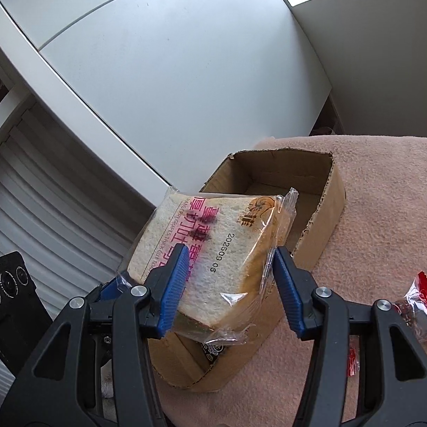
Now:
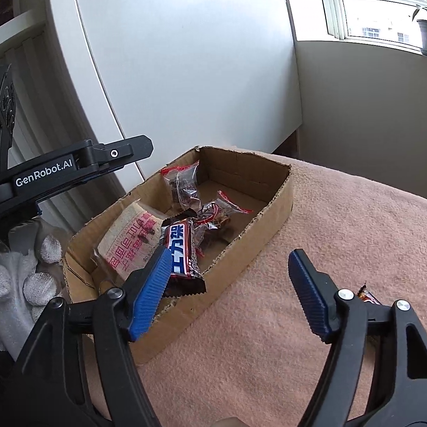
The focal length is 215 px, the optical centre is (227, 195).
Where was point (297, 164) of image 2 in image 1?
[340, 140]
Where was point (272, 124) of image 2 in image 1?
[302, 99]
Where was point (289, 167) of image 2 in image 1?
[330, 154]
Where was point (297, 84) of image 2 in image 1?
[312, 49]
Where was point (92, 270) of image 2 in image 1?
hidden
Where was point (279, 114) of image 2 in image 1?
[305, 86]
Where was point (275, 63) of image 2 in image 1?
[281, 37]
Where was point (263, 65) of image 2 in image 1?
[269, 44]
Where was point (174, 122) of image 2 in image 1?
[199, 136]
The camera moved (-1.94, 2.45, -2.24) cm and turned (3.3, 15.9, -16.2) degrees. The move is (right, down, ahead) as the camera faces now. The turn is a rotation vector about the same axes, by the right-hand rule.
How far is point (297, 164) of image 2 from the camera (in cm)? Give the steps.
In image 1: (340, 140)
Lens distortion: too large to triangulate
Depth by eye ≈ 33.3 cm
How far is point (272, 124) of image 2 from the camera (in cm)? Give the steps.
In image 1: (302, 99)
Lens distortion: too large to triangulate
Depth by eye ≈ 59.7 cm
